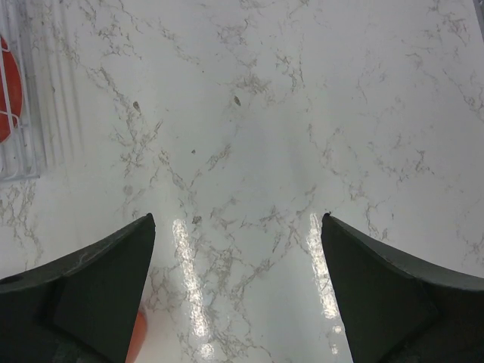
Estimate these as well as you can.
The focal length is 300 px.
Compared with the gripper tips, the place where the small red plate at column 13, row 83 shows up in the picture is higher.
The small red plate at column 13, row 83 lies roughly 15.6 inches from the fingertips.
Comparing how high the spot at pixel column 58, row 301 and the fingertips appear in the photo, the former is lower.
